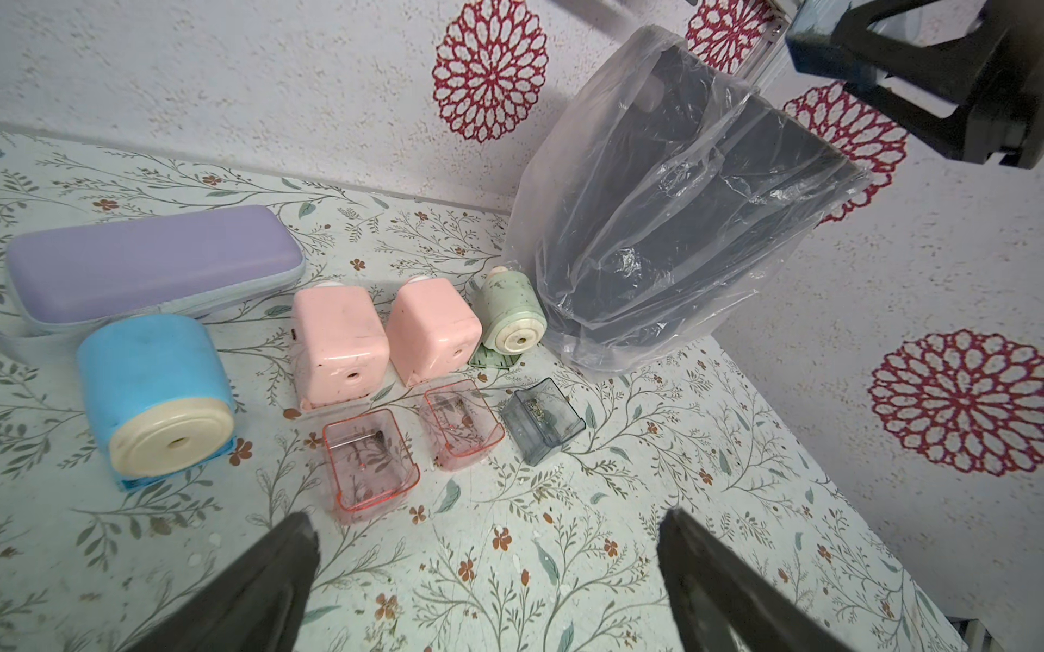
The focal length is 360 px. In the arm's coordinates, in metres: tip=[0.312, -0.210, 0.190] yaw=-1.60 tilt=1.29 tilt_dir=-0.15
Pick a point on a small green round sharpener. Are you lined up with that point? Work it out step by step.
Small green round sharpener: pixel (511, 316)
Going straight down, the gripper lands at: (372, 635)
Error right in the image ≈ 0.058 m
Error up in the image ≈ 0.204 m
Image right, in the arm's axes = (cos(yaw), sin(yaw)) = (cos(-1.60), sin(-1.60)) = (-0.029, -1.000)
Image up, in the arm's axes = (-sin(yaw), cos(yaw)) = (1.000, -0.029)
Move = error right × image right + error up × image up = 0.058 × (-0.029, -1.000) + 0.204 × (1.000, -0.029) = (0.202, -0.064) m
New position = tip + move = (0.312, -0.210) + (0.202, -0.064) = (0.514, -0.274) m
Length of the move = √(0.202² + (-0.064)²) = 0.212 m
Lined up (within 0.02 m)? 0.212 ≥ 0.02, so no
